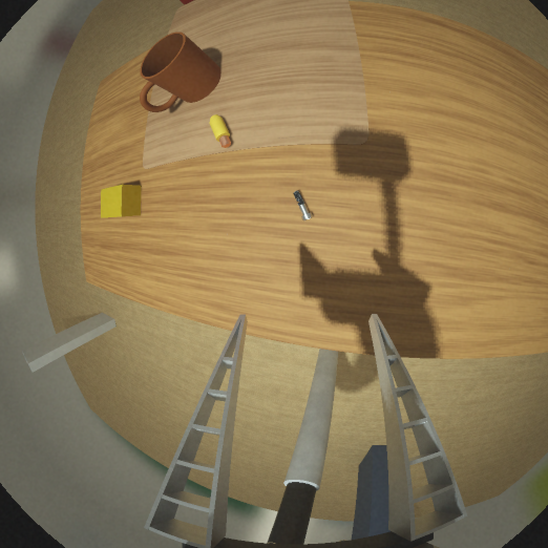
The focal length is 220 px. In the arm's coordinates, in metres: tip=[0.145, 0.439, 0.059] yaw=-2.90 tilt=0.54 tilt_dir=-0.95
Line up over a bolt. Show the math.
Bolt: pixel (302, 206)
Spot straight below the gripper: (326, 268)
Gap right in the picture ≈ -0.026 m
Gap up in the picture ≈ 0.069 m
Picture right, in the arm's axes = (cos(yaw), sin(yaw)) = (cos(-2.90), sin(-2.90)) = (-0.971, -0.239)
Picture up, in the arm's axes = (-sin(yaw), cos(yaw)) = (0.239, -0.971)
Move = gap right * picture right + gap up * picture up = -0.026 * (-0.971, -0.239) + 0.069 * (0.239, -0.971) = (0.042, -0.061) m
New position = tip + move = (0.145, 0.439) + (0.042, -0.061) = (0.187, 0.378) m
Distance to move = sqrt(0.042^2 + (-0.061)^2) = 0.074 m
Lined up to begin with (within 0.02 m)? 0.074 >= 0.02, so no
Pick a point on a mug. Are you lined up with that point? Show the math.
Mug: pixel (183, 72)
Spot straight below the gripper: (326, 268)
Gap right in the picture ≈ -0.157 m
Gap up in the picture ≈ 0.242 m
Picture right, in the arm's axes = (cos(yaw), sin(yaw)) = (cos(-2.90), sin(-2.90)) = (-0.971, -0.239)
Picture up, in the arm's axes = (-sin(yaw), cos(yaw)) = (0.239, -0.971)
Move = gap right * picture right + gap up * picture up = -0.157 * (-0.971, -0.239) + 0.242 * (0.239, -0.971) = (0.210, -0.197) m
New position = tip + move = (0.145, 0.439) + (0.210, -0.197) = (0.355, 0.242) m
Distance to move = sqrt(0.210^2 + (-0.197)^2) = 0.288 m
Lined up (within 0.02 m)? 0.288 >= 0.02, so no
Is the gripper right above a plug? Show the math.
Plug: pixel (219, 130)
Spot straight below the gripper: (326, 268)
Gap right in the picture ≈ -0.125 m
Gap up in the picture ≈ 0.167 m
Picture right, in the arm's axes = (cos(yaw), sin(yaw)) = (cos(-2.90), sin(-2.90)) = (-0.971, -0.239)
Picture up, in the arm's axes = (-sin(yaw), cos(yaw)) = (0.239, -0.971)
Move = gap right * picture right + gap up * picture up = -0.125 * (-0.971, -0.239) + 0.167 * (0.239, -0.971) = (0.161, -0.132) m
New position = tip + move = (0.145, 0.439) + (0.161, -0.132) = (0.306, 0.307) m
Distance to move = sqrt(0.161^2 + (-0.132)^2) = 0.208 m
Lined up (within 0.02 m)? 0.208 >= 0.02, so no
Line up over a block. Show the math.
Block: pixel (121, 201)
Spot straight below the gripper: (326, 268)
Gap right in the picture ≈ -0.292 m
Gap up in the picture ≈ 0.095 m
Picture right, in the arm's axes = (cos(yaw), sin(yaw)) = (cos(-2.90), sin(-2.90)) = (-0.971, -0.239)
Picture up, in the arm's axes = (-sin(yaw), cos(yaw)) = (0.239, -0.971)
Move = gap right * picture right + gap up * picture up = -0.292 * (-0.971, -0.239) + 0.095 * (0.239, -0.971) = (0.306, -0.022) m
New position = tip + move = (0.145, 0.439) + (0.306, -0.022) = (0.451, 0.417) m
Distance to move = sqrt(0.306^2 + (-0.022)^2) = 0.307 m
Lined up to begin with (within 0.02 m)? 0.307 >= 0.02, so no
